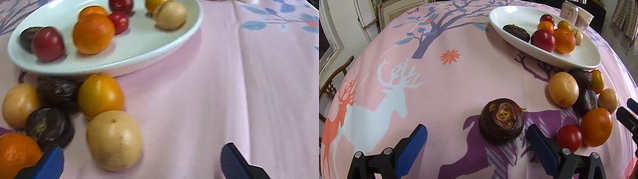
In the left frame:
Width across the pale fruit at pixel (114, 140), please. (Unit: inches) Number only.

1.4

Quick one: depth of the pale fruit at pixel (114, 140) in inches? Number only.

5.0

